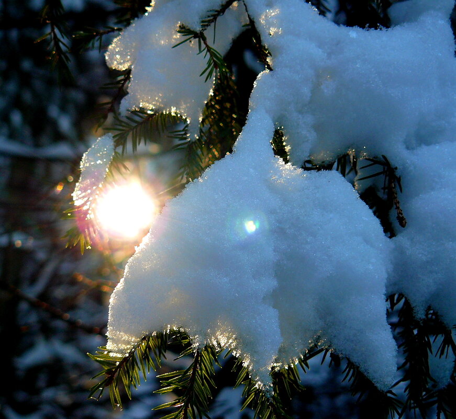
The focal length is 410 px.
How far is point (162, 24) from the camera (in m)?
0.305
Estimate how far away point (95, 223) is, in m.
0.286
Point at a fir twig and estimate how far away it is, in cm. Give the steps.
Pixel: (128, 366)
Opposite edges: (89, 395), (169, 336)
Apparent span = sqrt((169 - 89)^2 + (395 - 336)^2) = 99 px
Physical span: about 6.0 cm
Distance from the camera = focal length * physical span / apparent span = 410 * 6.0 / 99 = 24.8 cm
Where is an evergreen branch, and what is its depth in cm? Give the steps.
Pixel: (413, 359)
Opposite edges: (406, 299), (423, 418)
Apparent span = sqrt((423 - 406)^2 + (418 - 299)^2) = 120 px
Physical span: about 7.8 cm
Distance from the camera = focal length * physical span / apparent span = 410 * 7.8 / 120 = 26.6 cm
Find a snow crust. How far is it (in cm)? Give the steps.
Pixel: (93, 171)
Opposite edges: (79, 206), (108, 134)
Apparent span = sqrt((108 - 79)^2 + (206 - 134)^2) = 78 px
Physical span: about 5.5 cm
Distance from the camera = focal length * physical span / apparent span = 410 * 5.5 / 78 = 28.9 cm
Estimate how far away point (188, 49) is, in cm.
30.4
